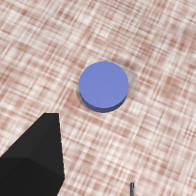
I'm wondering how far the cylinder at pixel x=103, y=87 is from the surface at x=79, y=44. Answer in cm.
6.4 cm
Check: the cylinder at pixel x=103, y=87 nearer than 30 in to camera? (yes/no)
Yes
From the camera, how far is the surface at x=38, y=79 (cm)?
39.0 cm
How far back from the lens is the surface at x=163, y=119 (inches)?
14.9 in
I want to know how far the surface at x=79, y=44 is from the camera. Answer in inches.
15.8 in
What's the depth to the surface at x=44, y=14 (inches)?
16.1 in
